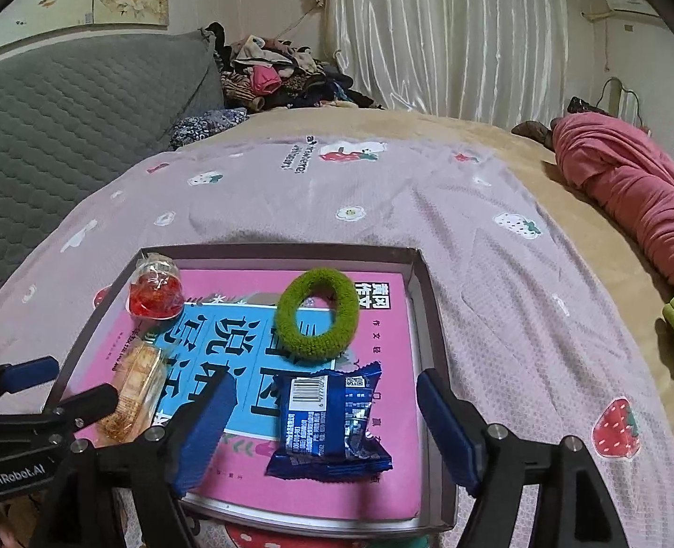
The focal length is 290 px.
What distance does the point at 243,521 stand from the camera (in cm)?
10.3

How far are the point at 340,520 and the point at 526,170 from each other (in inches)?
31.80

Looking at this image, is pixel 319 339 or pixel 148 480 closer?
pixel 148 480

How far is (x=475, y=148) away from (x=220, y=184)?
0.633m

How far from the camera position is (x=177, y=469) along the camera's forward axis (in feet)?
0.181

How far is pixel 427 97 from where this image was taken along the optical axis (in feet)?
6.300

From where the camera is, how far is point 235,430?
0.162m

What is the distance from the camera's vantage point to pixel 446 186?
0.423 m

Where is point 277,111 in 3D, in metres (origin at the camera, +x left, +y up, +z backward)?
(0.284, 0.811, -1.254)

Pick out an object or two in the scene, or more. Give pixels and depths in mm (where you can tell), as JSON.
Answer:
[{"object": "green hair ring", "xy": [319, 316]}, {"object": "grey quilted headboard", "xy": [48, 122]}, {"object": "shallow box tray", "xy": [418, 297], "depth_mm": 240}, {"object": "blue snack packet", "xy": [329, 419], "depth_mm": 146}, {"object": "pink blanket", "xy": [628, 179]}, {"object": "red jelly cup", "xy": [157, 290], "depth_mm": 211}]

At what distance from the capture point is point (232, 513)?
0.392 ft

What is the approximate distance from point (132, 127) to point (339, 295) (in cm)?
99.2

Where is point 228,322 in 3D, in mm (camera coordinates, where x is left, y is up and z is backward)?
(93, -40, -233)

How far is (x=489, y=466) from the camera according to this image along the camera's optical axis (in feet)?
0.191

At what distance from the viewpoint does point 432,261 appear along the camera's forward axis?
0.284m

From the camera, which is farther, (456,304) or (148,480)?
(456,304)

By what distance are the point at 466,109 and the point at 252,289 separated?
251.2 centimetres

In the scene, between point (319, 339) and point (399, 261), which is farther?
point (399, 261)
